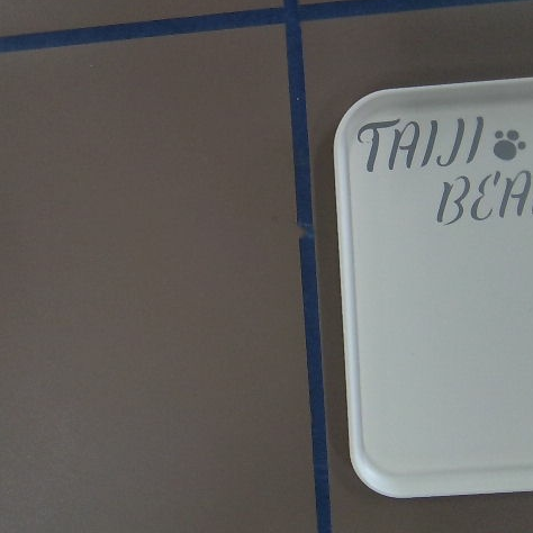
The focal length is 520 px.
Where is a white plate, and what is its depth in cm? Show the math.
Pixel: (459, 252)
Edge pixels: (453, 85), (474, 491)
Size in the image = sqrt((474 - 453)^2 + (491 - 85)^2) = 407 px
True size ≈ 26.9 cm
Depth = focal length * true size / size in the image = 520 * 26.9 / 407 = 34.4 cm
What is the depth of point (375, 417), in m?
0.354
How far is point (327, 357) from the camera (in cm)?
35.4
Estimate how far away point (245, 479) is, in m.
0.368
